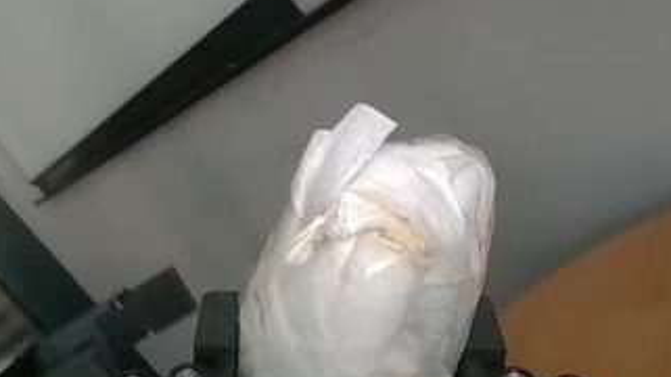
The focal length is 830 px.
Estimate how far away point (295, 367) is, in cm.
14.4
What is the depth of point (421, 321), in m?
0.142
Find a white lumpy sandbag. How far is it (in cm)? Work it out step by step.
Location: (362, 294)
Endpoints: (252, 283), (461, 350)
Span in pixels = sqrt((461 - 252)^2 + (350 - 283)^2) = 219 px
Real span: about 4.0 cm
Distance = focal length * real span / span in pixels = 830 * 4.0 / 219 = 15.2 cm
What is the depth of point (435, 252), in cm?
14.1
